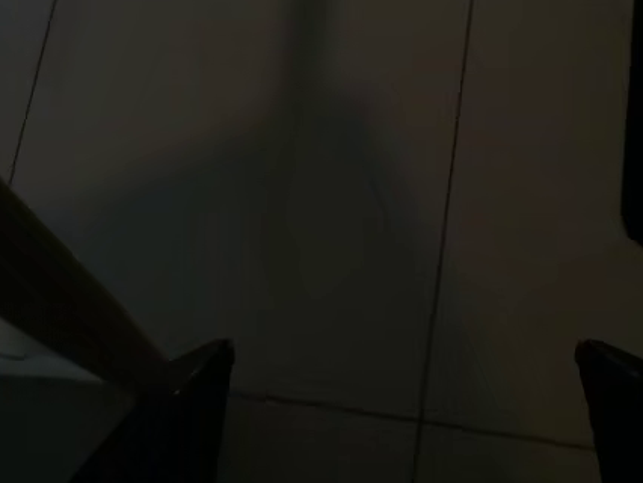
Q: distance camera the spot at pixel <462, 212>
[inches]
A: 27.6 in
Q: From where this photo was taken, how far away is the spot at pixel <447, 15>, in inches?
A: 30.7 in
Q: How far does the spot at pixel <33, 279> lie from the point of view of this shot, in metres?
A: 0.302 m
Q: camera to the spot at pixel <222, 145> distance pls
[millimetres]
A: 814 mm
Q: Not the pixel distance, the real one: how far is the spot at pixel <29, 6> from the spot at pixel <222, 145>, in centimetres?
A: 35.4 cm
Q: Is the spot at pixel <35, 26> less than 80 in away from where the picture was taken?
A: yep
